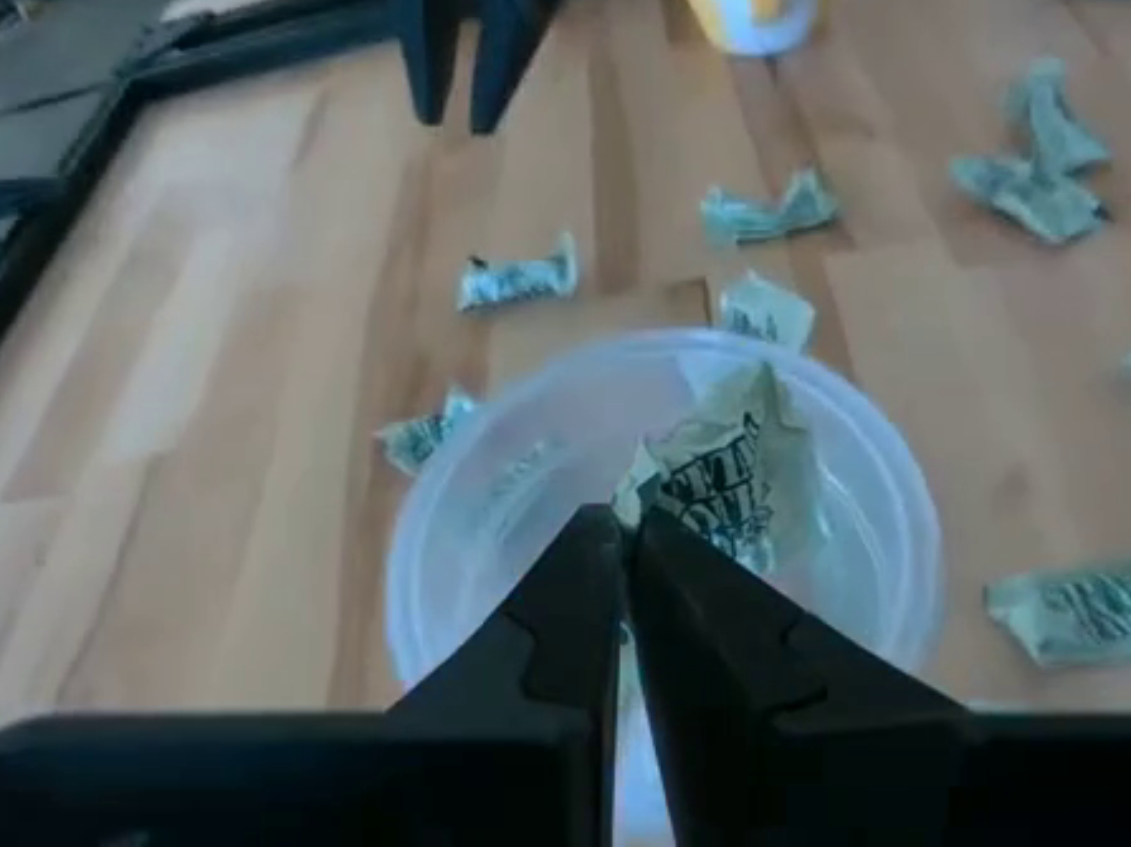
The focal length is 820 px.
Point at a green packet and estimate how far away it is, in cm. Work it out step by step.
Pixel: (1096, 615)
Endpoints: (1111, 565), (1127, 657)
Size in pixels = √((1127 - 1111)² + (657 - 565)²) = 93 px
True size ≈ 2.2 cm
Distance = focal length · true size / size in pixels = 820 · 2.2 / 93 = 19.4 cm
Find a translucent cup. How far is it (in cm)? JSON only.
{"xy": [562, 426], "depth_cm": 19.7}
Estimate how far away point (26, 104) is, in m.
2.902
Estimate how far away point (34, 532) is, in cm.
32.6
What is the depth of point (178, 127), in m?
0.526
